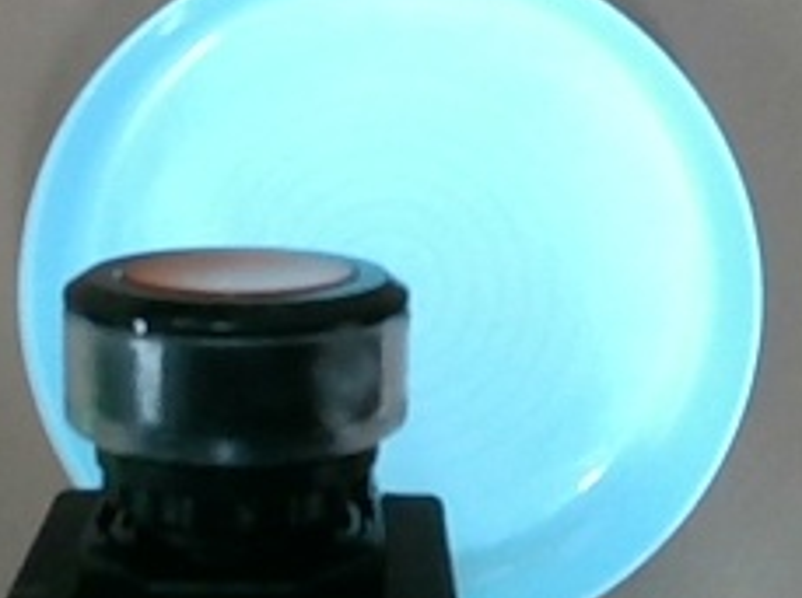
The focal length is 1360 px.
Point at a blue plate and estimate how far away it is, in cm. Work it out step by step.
Position in the image: (415, 106)
Edge pixels: (58, 133), (750, 382)
Size in the image = √((750 − 58)² + (382 − 133)²) = 735 px
Real size ≈ 18.4 cm
Distance = focal length × real size ÷ size in the image = 1360 × 18.4 ÷ 735 = 34.0 cm
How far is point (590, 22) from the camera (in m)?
0.34
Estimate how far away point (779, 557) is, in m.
0.36
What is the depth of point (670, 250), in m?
0.34
